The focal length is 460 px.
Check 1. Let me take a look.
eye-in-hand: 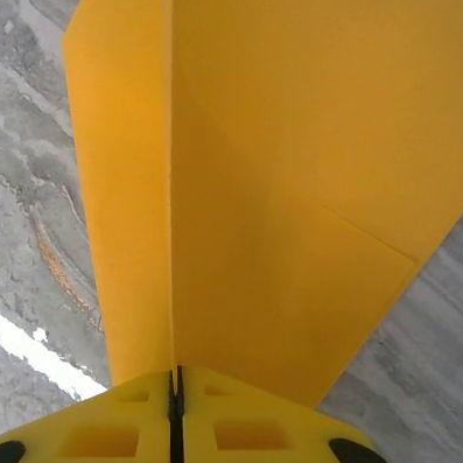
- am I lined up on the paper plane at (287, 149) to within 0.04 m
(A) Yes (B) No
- (B) No
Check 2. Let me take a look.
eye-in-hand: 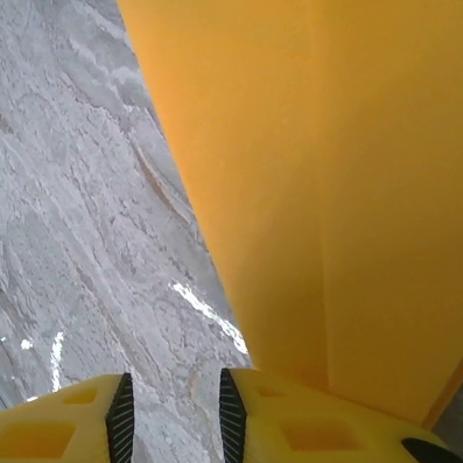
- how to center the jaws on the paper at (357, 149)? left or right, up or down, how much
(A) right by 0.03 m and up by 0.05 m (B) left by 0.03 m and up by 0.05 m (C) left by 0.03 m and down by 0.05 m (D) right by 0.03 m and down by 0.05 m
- (A) right by 0.03 m and up by 0.05 m
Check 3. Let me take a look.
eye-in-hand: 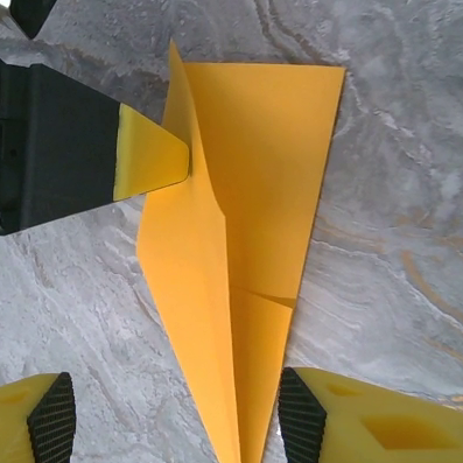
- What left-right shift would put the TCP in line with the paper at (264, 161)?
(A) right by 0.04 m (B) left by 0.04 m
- (A) right by 0.04 m
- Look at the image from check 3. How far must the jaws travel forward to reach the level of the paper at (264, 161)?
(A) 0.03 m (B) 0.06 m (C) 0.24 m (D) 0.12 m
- (D) 0.12 m
